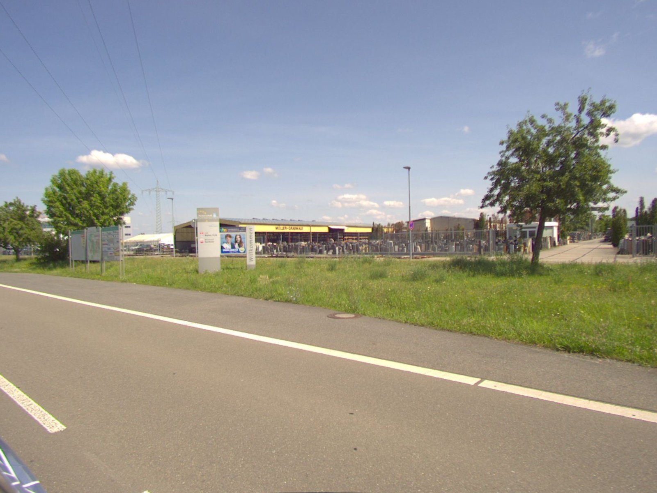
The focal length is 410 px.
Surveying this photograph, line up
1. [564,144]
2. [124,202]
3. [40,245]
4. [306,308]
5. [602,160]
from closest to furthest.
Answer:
[306,308] → [602,160] → [564,144] → [124,202] → [40,245]

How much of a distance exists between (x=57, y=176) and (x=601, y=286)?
3372 cm

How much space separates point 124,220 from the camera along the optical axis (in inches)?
1307

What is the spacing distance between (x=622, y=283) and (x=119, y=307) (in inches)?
517

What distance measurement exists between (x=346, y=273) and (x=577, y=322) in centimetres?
961

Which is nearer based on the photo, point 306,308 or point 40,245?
point 306,308

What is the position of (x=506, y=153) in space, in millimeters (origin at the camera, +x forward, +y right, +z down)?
(13915, 5988, -3037)

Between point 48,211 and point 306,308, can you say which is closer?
point 306,308

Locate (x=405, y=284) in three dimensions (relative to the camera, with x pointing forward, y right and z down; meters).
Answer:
(12.65, 2.35, 1.14)

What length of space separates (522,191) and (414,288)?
6.00 meters

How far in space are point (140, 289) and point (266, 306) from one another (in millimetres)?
8221

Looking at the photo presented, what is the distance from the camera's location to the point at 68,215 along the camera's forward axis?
97.6 ft

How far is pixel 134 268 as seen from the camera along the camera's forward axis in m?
24.9

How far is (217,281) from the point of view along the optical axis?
56.5ft

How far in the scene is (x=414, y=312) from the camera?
973 centimetres

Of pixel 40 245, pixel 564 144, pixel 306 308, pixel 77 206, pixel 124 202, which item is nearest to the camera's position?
pixel 306 308

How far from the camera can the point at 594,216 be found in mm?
12319

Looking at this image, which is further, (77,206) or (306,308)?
(77,206)

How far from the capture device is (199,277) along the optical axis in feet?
61.0

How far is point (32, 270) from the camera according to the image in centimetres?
3121

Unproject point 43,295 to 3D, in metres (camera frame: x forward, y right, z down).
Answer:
(15.09, -10.62, 1.77)

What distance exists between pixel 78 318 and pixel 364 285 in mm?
7406

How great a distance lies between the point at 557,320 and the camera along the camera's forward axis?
309 inches
